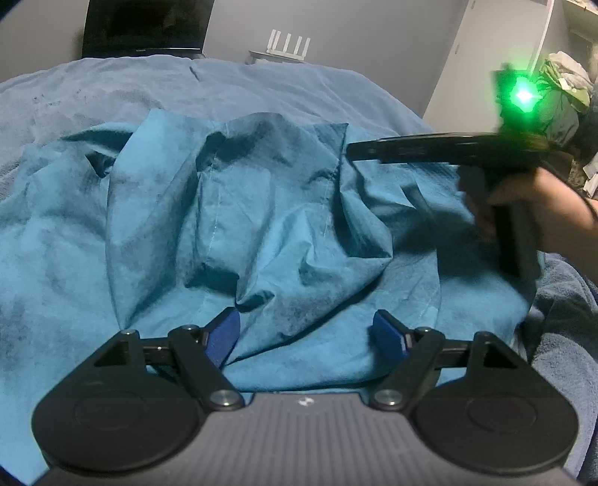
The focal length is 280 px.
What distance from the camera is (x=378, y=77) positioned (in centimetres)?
203.4

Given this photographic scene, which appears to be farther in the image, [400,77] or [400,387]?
[400,77]

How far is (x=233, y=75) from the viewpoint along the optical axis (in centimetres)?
66.9

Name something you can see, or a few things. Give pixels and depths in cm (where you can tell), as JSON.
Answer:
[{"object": "crumpled teal garment", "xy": [262, 224]}, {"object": "white door", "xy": [497, 56], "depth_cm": 160.3}]

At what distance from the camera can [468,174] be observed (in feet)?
0.76

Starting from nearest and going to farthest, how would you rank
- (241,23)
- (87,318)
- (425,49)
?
(87,318), (241,23), (425,49)

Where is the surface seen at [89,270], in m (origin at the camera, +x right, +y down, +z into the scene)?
(-0.144, 0.012, 0.144)

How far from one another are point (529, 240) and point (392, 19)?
2470mm

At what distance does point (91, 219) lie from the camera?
169 mm

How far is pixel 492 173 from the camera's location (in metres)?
0.20

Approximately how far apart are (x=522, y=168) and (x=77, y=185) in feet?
1.27

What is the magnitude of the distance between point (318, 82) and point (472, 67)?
2318mm

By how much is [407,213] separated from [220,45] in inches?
74.89

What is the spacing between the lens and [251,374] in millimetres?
124

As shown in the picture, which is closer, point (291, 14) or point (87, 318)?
point (87, 318)

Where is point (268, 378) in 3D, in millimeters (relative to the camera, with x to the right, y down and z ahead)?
(-18, 61, 125)

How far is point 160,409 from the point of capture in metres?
0.06

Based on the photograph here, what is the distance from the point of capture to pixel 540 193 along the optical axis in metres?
0.18
